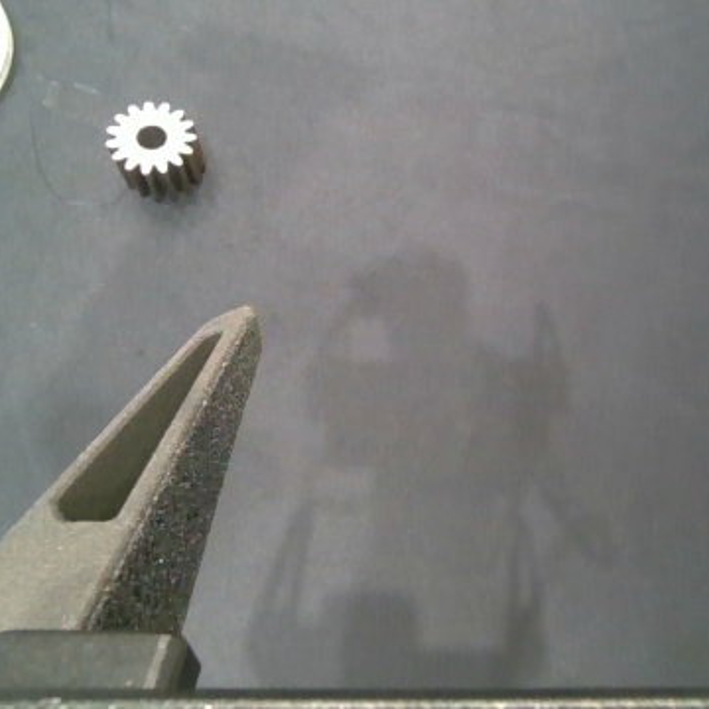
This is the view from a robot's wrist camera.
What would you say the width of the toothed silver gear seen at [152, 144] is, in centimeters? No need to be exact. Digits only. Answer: 4
